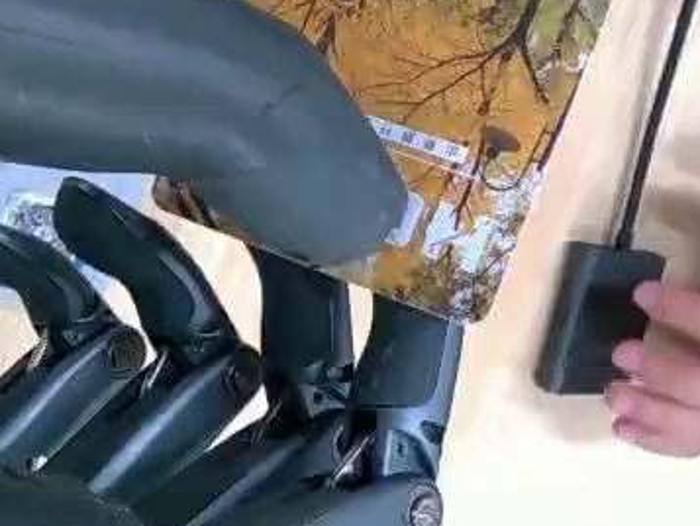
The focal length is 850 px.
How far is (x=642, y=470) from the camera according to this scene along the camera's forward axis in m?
0.440

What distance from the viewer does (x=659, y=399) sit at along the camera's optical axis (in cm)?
36.7

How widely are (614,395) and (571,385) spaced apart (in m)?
0.020

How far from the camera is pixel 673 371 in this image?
36.0 centimetres

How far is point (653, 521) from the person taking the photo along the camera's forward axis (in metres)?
0.457

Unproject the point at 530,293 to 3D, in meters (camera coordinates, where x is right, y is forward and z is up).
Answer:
(0.079, 0.370, -0.014)

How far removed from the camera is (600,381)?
386mm

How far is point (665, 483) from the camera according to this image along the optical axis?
453 mm

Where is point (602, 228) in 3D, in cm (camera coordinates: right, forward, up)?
(11.4, 38.0, 1.5)

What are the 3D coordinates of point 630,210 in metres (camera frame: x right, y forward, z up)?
(0.124, 0.374, 0.023)

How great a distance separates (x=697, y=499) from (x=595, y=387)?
145 millimetres

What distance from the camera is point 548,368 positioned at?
373 mm

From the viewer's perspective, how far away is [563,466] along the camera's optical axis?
1.343 feet

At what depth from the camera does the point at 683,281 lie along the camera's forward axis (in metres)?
0.413
